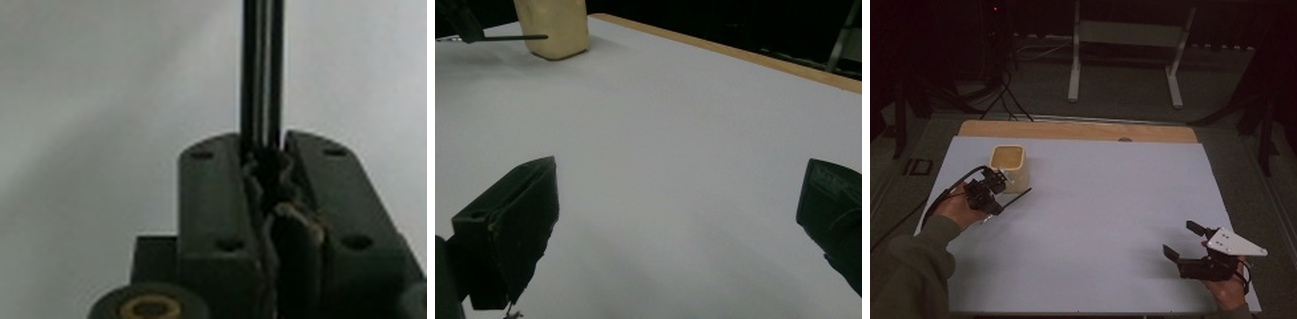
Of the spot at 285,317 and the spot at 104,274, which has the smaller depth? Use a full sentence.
Between the spot at 104,274 and the spot at 285,317, the nearer to the camera turns out to be the spot at 285,317.
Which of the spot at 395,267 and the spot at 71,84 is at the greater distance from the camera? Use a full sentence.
Given the spot at 395,267 and the spot at 71,84, the farther one from the lens is the spot at 71,84.
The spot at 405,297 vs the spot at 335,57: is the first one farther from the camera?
no
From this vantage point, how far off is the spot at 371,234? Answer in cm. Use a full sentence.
The distance from the camera to the spot at 371,234 is 8.1 centimetres.
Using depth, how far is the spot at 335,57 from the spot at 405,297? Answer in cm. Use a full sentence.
The distance separating the spot at 335,57 and the spot at 405,297 is roughly 7.9 centimetres.
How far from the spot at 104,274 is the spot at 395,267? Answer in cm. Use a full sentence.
Between the spot at 395,267 and the spot at 104,274, the distance is 8.4 centimetres.
